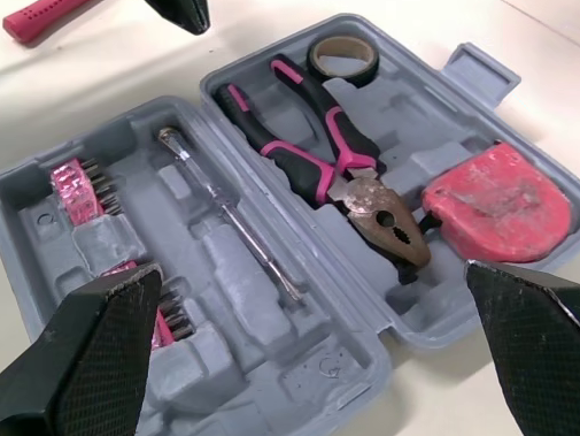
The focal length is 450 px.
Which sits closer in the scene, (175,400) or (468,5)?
(175,400)

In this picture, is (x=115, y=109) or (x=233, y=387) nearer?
(x=233, y=387)

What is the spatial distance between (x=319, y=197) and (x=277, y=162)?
0.100 feet

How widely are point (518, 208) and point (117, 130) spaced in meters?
0.209

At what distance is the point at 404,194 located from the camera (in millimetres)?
224

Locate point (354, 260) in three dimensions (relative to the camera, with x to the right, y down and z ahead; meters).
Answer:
(0.028, 0.019, 0.202)

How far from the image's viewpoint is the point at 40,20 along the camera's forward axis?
33.2cm

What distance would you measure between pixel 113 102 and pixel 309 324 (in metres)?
0.198

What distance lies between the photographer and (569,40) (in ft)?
1.000

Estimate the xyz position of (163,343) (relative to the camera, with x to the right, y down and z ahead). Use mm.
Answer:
(-53, 52, 181)

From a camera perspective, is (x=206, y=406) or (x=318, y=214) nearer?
(x=206, y=406)

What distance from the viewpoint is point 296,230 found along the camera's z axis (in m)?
0.209

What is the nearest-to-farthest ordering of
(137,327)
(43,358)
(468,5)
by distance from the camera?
(43,358) < (137,327) < (468,5)

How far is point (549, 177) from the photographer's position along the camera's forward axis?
21.9cm

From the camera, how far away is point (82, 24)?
1.107 ft

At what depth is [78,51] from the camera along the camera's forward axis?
0.320 metres

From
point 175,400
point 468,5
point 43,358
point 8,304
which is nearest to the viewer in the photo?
point 43,358

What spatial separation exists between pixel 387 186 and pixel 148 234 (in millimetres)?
121

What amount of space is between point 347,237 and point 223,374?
0.082m

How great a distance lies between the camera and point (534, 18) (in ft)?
1.049

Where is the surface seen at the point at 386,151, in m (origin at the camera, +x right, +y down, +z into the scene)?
(0.051, -0.035, 0.242)

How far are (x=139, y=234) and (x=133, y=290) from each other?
0.473ft

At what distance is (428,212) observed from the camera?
8.53 inches
